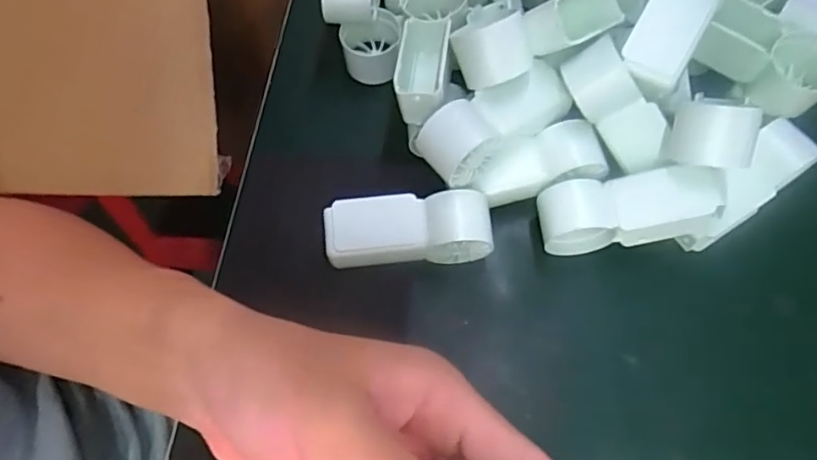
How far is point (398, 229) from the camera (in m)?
0.316
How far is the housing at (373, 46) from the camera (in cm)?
38.9
